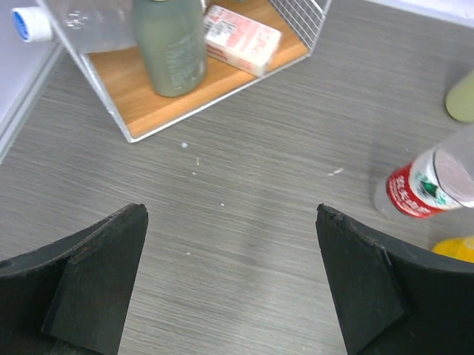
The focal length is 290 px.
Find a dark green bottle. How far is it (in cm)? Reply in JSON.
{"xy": [171, 44], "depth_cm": 31.0}
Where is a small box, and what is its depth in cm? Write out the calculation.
Location: (240, 41)
Edge pixels: (228, 63), (248, 18)
Apparent size = √((248 − 228)² + (63 − 18)²) = 49 px
Real size ≈ 7.2 cm
Distance = focal length × real size ÷ apparent size = 290 × 7.2 ÷ 49 = 42.6 cm
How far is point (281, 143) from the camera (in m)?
0.400
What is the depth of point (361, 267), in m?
0.096
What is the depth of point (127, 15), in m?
0.301
